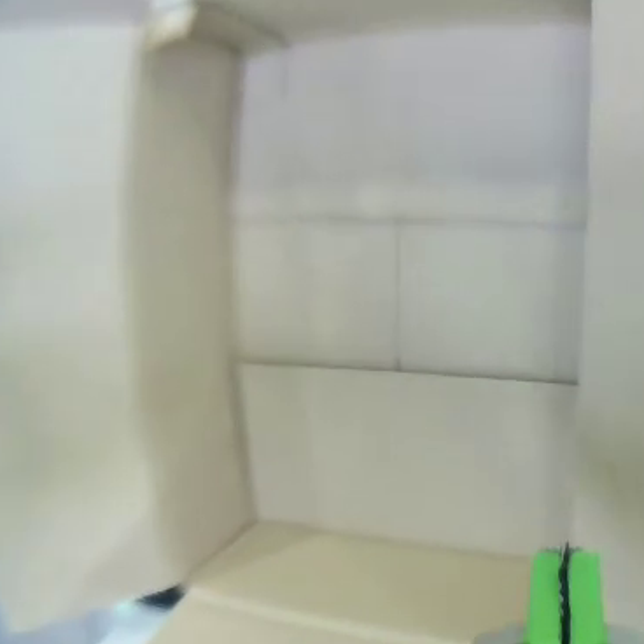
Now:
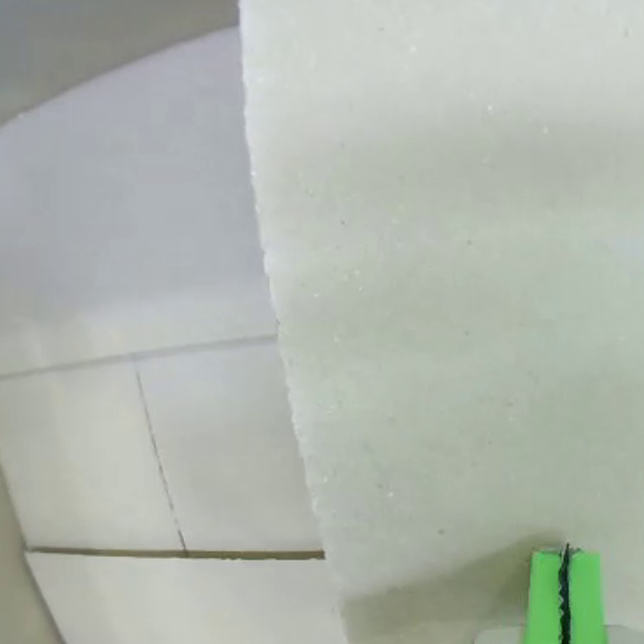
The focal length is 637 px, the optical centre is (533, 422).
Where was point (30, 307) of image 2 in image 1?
[307, 173]
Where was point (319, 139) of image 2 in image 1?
[629, 103]
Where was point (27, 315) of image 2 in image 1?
[302, 179]
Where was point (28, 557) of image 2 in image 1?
[238, 367]
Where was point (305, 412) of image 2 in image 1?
[595, 233]
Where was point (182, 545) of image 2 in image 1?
[396, 364]
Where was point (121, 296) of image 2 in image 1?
[396, 178]
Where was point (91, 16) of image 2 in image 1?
out of view
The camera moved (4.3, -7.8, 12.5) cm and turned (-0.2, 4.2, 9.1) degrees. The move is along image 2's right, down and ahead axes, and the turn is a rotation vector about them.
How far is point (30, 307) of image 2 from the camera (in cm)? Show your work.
In image 1: (307, 173)
Lens distortion: too large to triangulate
Depth by eye ~ 22.9 cm
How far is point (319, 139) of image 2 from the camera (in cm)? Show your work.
In image 1: (629, 103)
Lens distortion: too large to triangulate
Depth by eye ~ 11.3 cm
